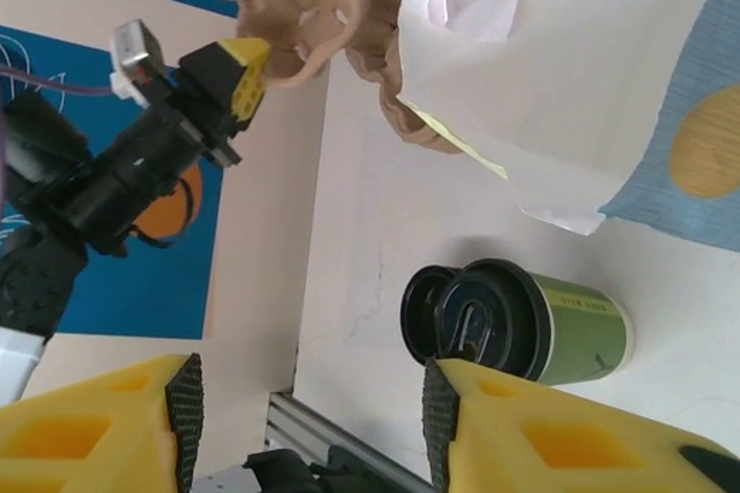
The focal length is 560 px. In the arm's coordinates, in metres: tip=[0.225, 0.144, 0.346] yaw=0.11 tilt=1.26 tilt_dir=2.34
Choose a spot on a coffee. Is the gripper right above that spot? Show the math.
Coffee: at (571, 330)
Spot straight below the gripper: right of the image
Error right in the image ≈ -0.151 m
Error up in the image ≈ 0.041 m
Image right, in the arm's axes = (cos(yaw), sin(yaw)) = (cos(0.11), sin(0.11)) = (0.994, 0.110)
Image up, in the arm's axes = (-sin(yaw), cos(yaw)) = (-0.110, 0.994)
Move = error right · image right + error up · image up = -0.151 · (0.994, 0.110) + 0.041 · (-0.110, 0.994) = (-0.155, 0.024) m
New position = tip + move = (0.225, 0.144) + (-0.155, 0.024) = (0.070, 0.168) m
Distance to move = √((-0.155)² + 0.024²) = 0.157 m
Lined up (within 0.02 m)? 0.157 ≥ 0.02, so no
